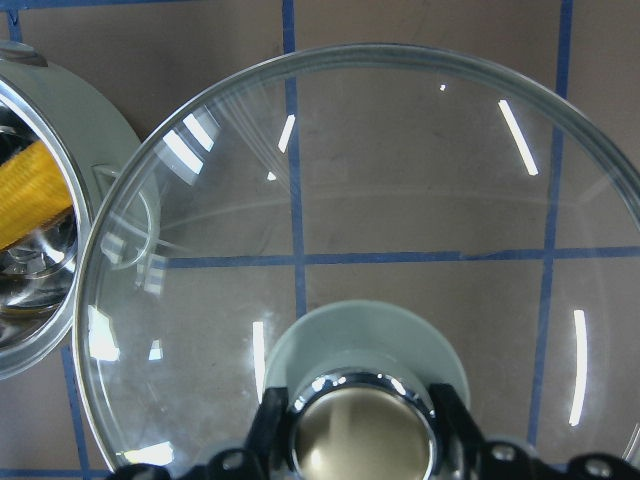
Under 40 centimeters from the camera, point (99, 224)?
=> yes
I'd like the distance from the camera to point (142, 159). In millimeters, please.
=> 195
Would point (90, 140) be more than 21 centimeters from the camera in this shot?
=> yes
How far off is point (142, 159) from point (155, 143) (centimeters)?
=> 0.9
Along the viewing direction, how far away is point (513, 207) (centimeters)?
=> 40.5
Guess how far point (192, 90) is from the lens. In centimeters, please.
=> 41.2
